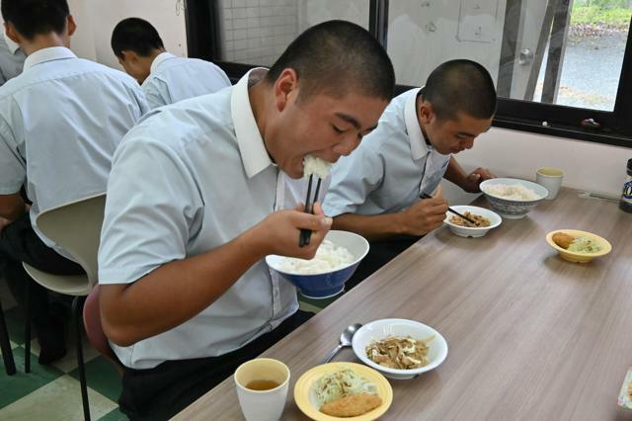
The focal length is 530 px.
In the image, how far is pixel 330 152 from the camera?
45.9 inches

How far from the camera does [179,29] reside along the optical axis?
3.71 m

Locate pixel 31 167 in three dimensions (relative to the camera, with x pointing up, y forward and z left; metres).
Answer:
(0.17, 2.11, 1.13)

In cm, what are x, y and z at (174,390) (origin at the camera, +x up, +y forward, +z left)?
(-44, 128, 34)

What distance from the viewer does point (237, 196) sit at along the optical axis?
4.06 ft

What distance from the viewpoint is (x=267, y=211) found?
51.8 inches

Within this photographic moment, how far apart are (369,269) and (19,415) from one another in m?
1.48

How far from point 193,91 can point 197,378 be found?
86.6 inches

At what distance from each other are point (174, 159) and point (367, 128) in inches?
16.6

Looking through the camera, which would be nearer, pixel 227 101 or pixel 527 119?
pixel 227 101

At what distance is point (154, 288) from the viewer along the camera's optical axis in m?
1.03

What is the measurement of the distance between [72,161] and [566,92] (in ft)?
7.34

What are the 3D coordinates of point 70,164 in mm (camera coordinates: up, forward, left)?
(187, 2158, 1000)

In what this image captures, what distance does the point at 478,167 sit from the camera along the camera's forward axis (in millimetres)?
2615

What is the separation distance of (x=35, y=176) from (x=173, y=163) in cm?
132

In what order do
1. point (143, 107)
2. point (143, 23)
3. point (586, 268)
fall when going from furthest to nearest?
point (143, 23), point (143, 107), point (586, 268)

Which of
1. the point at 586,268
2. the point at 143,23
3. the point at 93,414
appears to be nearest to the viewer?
the point at 586,268

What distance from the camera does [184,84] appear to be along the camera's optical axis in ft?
10.2

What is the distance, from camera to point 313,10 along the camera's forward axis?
3.34 m

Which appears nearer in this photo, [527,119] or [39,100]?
[39,100]

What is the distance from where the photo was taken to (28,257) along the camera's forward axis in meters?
2.16

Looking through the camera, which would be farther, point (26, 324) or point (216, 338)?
point (26, 324)

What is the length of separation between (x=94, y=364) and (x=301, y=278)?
1.56 m
